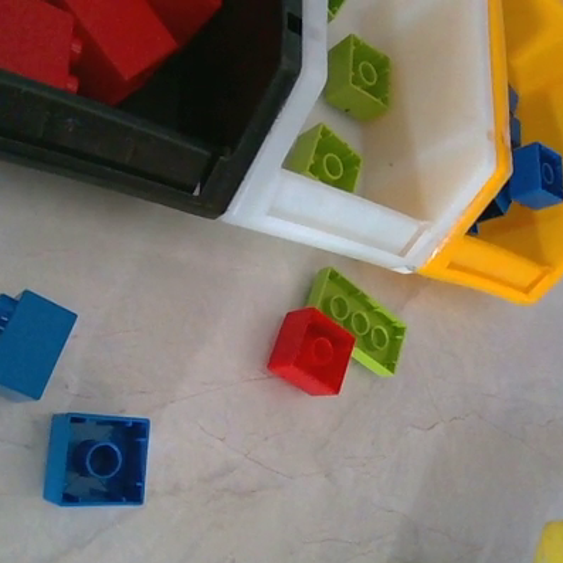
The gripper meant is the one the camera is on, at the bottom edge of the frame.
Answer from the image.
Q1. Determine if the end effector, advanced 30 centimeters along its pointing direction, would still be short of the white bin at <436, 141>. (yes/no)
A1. No.

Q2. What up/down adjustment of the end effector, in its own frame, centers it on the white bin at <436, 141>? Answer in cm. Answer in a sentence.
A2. Go 4 centimeters up.

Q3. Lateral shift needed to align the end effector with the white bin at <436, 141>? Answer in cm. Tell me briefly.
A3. Roughly 10 centimeters to the right.

